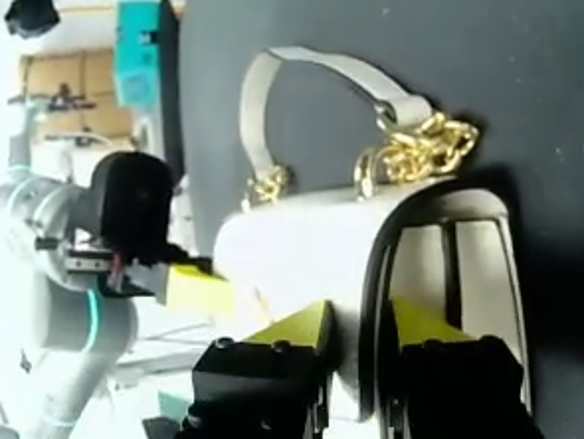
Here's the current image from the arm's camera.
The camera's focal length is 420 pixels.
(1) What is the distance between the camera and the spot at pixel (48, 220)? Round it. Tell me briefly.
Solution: Around 34 cm.
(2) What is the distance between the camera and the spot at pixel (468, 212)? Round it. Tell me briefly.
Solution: Around 11 cm.
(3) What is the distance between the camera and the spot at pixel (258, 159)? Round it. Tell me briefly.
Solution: Around 29 cm.
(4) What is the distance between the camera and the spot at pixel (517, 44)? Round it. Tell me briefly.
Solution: Around 9 cm.
